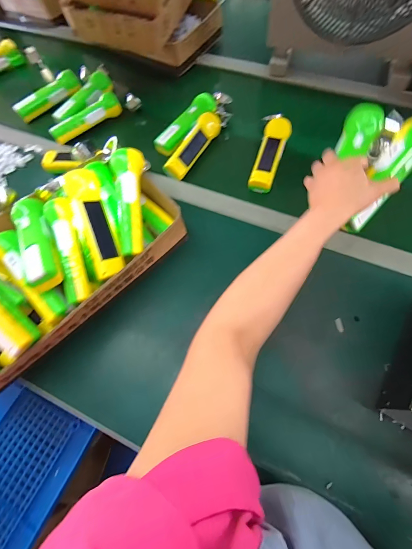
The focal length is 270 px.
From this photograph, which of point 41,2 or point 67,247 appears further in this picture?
point 41,2

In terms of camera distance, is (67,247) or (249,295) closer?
(249,295)

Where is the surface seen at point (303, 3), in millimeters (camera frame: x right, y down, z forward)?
(214, -598, 603)

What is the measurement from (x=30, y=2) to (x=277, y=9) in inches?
29.75

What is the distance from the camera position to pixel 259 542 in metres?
0.132

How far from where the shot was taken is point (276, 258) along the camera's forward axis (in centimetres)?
32.5

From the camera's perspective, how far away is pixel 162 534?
0.111 meters

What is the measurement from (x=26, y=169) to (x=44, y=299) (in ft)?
1.237

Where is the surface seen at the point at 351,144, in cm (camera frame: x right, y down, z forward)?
(21.3, -19.1, 40.1)

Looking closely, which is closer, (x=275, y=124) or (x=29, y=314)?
(x=29, y=314)

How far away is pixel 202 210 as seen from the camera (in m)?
0.495

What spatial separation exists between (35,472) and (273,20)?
1.098 m

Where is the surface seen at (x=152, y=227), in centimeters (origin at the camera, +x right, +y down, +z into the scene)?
(-9.3, -8.2, 47.3)

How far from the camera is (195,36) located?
69.9cm

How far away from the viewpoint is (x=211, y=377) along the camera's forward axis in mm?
229

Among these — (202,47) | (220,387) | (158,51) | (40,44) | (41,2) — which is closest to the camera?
(220,387)

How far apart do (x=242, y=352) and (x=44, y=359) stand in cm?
32.6

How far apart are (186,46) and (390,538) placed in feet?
3.261

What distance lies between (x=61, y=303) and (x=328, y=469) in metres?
0.414

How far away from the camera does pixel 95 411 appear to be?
46.1cm

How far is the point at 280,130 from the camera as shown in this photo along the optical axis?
55.6 centimetres

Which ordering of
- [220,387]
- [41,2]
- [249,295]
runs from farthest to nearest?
[41,2], [249,295], [220,387]

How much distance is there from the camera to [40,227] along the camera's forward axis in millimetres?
404
